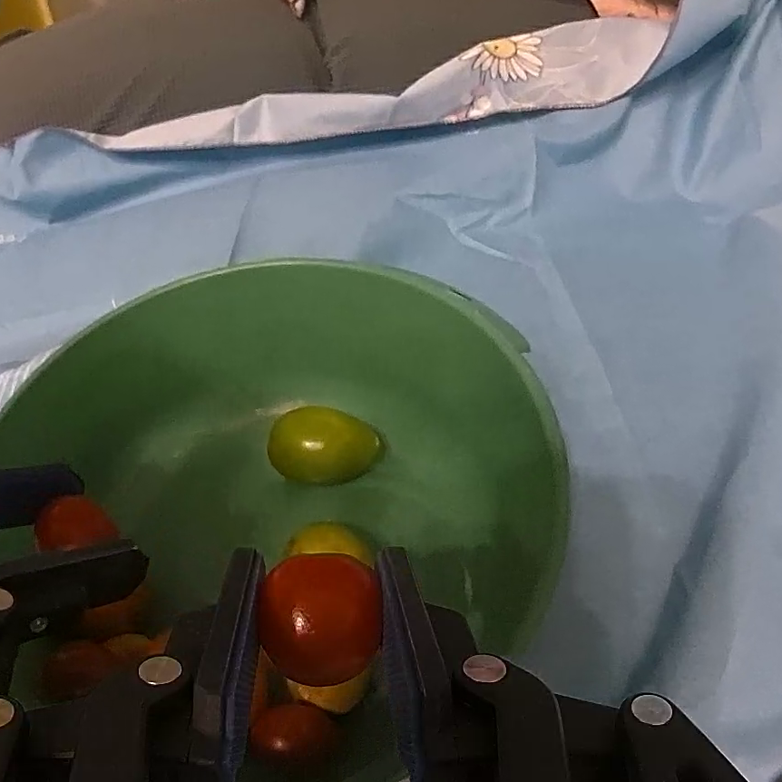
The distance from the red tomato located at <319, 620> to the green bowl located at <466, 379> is 12 centimeters.
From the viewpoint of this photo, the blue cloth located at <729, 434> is 22 centimeters away.
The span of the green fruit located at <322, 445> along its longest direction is 5 centimeters.
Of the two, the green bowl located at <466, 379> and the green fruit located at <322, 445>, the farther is the green fruit.
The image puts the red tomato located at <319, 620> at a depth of 10 centimeters.
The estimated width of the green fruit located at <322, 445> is 3 centimeters.
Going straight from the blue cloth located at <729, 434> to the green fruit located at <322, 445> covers 20 centimeters.
